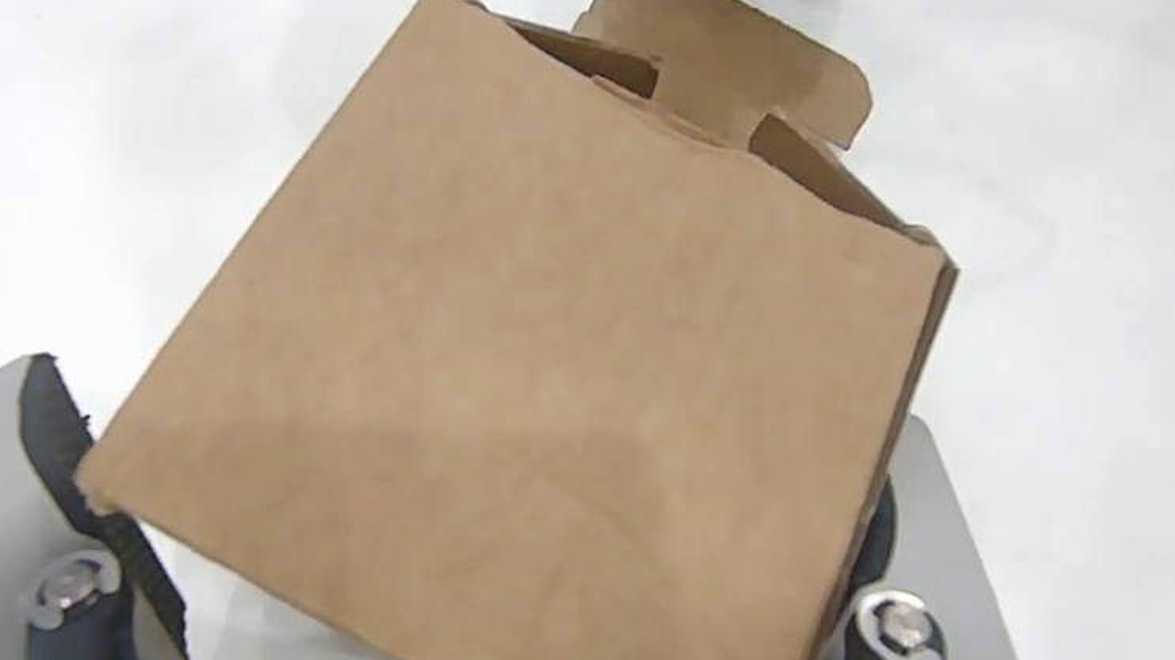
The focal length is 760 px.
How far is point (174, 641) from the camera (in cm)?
8.4
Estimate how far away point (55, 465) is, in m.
0.09
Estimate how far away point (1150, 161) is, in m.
0.21
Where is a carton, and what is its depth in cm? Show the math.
Pixel: (556, 295)
Opposite edges: (284, 179), (877, 501)
Size in pixels = √((877 − 284)² + (501 − 179)²) = 675 px
Actual size ≈ 8.4 cm
Depth = focal length × actual size ÷ size in pixels = 760 × 8.4 ÷ 675 = 9.5 cm
